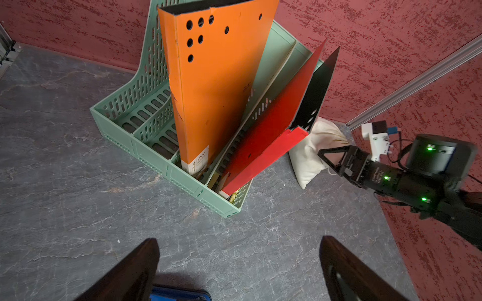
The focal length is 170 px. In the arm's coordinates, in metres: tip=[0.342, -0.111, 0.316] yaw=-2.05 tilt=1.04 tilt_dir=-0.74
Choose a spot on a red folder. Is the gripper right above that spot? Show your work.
Red folder: pixel (248, 161)
Going straight down, the gripper lands at: (177, 250)
Gap right in the picture ≈ 0.053 m
Gap up in the picture ≈ 0.100 m
Picture right, in the arm's axes = (cos(yaw), sin(yaw)) = (cos(-2.05), sin(-2.05)) = (-0.461, -0.887)
Picture up, in the arm's axes = (-sin(yaw), cos(yaw)) = (0.887, -0.461)
Move = gap right × picture right + gap up × picture up = 0.053 × (-0.461, -0.887) + 0.100 × (0.887, -0.461) = (0.064, -0.093) m
New position = tip + move = (0.342, -0.111) + (0.064, -0.093) = (0.406, -0.204) m
Distance to move = √(0.064² + (-0.093)²) = 0.113 m
Lined up (within 0.02 m)? 0.113 ≥ 0.02, so no
